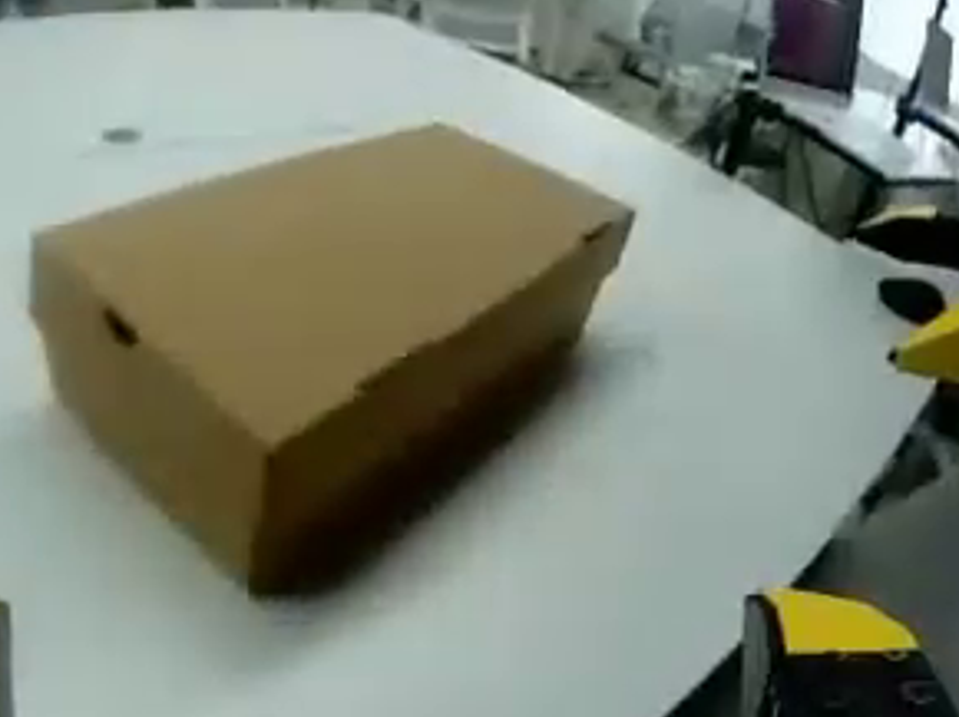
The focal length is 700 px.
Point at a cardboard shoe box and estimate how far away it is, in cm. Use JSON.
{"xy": [292, 338], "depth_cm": 24.3}
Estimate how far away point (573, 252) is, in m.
0.347
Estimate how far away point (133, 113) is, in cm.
65.5
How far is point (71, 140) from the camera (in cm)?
58.1
